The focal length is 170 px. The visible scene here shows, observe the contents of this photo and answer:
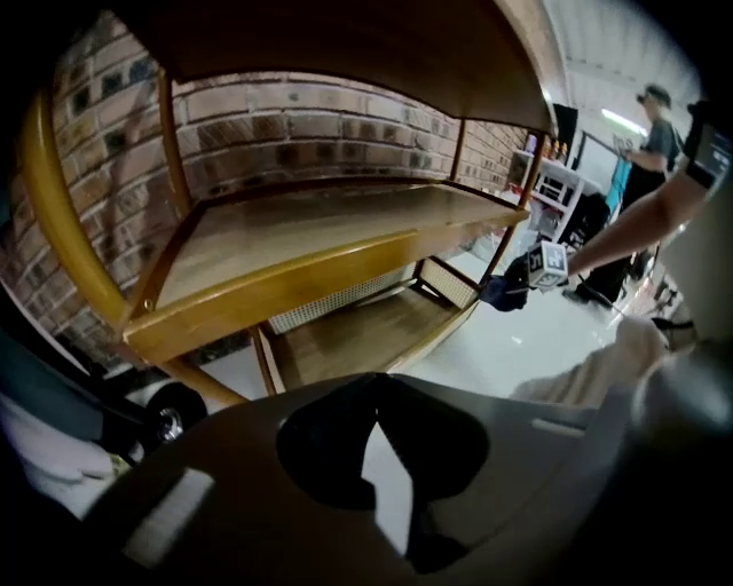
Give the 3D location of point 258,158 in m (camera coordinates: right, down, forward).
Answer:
(-0.186, -0.218, 0.213)

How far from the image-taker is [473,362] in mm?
522

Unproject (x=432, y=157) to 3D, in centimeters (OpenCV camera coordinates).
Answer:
(17.0, -37.1, 39.6)

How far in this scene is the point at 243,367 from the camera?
1.315 feet

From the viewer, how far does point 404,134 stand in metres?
0.315

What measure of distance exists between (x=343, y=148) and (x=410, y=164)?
0.622ft

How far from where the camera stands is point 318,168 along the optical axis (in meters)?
0.281

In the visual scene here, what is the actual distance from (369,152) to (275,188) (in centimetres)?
20.7

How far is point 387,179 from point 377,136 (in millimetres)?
100

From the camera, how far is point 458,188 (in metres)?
0.427

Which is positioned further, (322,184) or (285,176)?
(322,184)

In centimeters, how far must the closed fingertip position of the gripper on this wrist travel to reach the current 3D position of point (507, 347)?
73.5

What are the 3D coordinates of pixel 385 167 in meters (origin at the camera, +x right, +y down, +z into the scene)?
(0.033, -0.287, 0.354)

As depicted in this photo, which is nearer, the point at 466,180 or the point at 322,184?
the point at 322,184

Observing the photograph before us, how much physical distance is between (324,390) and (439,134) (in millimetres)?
585

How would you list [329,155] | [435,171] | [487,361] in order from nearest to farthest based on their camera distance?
[329,155], [435,171], [487,361]

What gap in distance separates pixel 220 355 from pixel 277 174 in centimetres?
47.8

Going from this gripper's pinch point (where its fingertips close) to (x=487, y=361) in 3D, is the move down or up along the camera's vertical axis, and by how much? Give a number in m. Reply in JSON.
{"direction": "down", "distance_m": 0.202}

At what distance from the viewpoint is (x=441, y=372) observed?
48.9 cm

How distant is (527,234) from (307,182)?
1.053 meters

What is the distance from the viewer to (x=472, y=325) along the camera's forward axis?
2.031ft

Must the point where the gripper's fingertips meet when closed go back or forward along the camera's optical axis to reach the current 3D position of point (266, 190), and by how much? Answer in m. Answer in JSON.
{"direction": "forward", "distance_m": 0.140}

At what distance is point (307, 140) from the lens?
0.776 ft

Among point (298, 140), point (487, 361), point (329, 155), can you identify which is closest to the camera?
point (298, 140)

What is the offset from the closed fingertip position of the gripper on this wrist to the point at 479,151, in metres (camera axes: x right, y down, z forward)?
(0.385, -0.558, 0.355)

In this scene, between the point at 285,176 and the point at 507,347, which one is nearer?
the point at 285,176

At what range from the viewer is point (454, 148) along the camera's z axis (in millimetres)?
410
